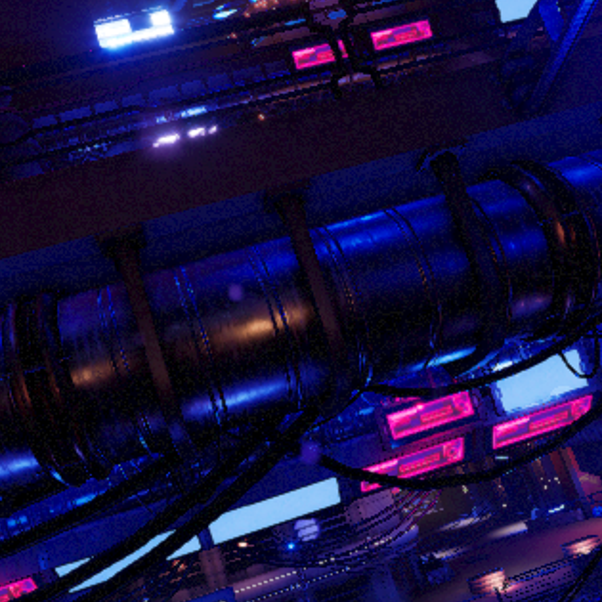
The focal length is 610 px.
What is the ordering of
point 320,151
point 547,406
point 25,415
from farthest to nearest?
point 547,406 > point 320,151 > point 25,415

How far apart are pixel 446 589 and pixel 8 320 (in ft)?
132

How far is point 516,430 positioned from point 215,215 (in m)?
19.1

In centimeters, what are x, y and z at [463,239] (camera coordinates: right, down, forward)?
(147, -53, 576)

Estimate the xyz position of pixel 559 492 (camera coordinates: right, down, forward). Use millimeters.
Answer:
(20804, 15644, 49531)

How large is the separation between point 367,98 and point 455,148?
0.92 m

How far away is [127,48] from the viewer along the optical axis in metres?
5.97

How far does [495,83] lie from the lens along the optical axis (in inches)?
236

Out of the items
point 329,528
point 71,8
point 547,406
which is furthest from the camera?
point 71,8

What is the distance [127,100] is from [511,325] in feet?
187

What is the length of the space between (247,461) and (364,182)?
15.8 metres

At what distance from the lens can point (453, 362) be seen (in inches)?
266

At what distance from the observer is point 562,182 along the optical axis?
20.0 feet

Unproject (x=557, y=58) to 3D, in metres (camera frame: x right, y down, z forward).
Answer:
(2.10, -1.97, 5.41)

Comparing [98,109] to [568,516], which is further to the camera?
[98,109]

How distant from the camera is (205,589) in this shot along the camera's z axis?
37.0 meters

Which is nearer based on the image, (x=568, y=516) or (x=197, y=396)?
(x=197, y=396)

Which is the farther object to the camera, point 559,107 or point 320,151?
point 559,107

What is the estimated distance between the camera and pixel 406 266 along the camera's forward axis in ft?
18.7

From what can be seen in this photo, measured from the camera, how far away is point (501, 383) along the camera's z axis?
2126 cm

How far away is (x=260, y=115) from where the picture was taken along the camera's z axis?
2649 inches

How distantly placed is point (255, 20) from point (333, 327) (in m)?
3.18

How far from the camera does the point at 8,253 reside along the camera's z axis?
5.00m
